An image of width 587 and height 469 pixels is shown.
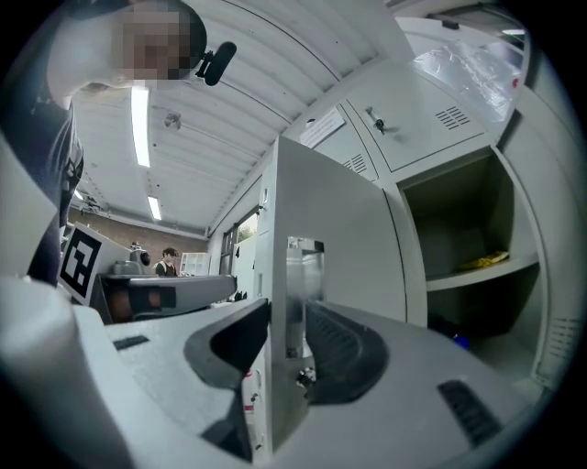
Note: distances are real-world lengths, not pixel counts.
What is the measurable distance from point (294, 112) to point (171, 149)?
1.80 meters

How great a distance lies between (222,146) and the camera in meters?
1.62

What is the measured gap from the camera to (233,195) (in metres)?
2.59

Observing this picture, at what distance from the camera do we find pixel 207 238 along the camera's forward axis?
13.484ft

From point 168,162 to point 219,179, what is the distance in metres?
0.92

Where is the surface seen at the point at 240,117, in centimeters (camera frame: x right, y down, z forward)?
(-54.4, -133.2, 128.0)

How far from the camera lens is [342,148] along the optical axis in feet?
1.23

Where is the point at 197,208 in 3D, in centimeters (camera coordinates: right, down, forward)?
(-223.7, -60.9, 305.9)

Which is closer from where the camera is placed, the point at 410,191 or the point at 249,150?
the point at 410,191

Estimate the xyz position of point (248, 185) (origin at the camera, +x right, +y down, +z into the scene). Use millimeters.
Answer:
(-658, -784, 2173)

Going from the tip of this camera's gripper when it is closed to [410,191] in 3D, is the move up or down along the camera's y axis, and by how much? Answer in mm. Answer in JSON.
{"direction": "up", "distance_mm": 146}

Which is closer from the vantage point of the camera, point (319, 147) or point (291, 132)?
point (319, 147)

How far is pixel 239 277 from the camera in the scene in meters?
2.54

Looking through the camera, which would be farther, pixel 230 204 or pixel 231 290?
pixel 230 204

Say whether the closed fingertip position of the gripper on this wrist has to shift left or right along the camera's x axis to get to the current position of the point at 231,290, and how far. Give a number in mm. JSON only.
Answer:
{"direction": "left", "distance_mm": 53}

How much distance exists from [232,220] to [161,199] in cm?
180.6

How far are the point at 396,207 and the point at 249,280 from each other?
2337 mm

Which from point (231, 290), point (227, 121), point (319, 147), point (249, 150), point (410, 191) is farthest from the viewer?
point (249, 150)

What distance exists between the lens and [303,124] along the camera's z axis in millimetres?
1218

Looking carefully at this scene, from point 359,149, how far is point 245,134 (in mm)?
1718

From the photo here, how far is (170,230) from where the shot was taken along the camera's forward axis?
3.51m

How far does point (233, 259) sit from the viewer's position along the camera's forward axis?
9.781 feet

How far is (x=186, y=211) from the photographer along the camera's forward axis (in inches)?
123.14

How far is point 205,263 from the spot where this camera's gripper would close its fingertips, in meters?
4.21

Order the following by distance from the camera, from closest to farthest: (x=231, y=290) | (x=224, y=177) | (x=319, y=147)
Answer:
(x=231, y=290) → (x=319, y=147) → (x=224, y=177)

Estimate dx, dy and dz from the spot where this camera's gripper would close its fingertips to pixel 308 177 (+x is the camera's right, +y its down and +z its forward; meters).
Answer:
(0.028, -0.111, 0.030)

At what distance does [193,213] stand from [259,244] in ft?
11.86
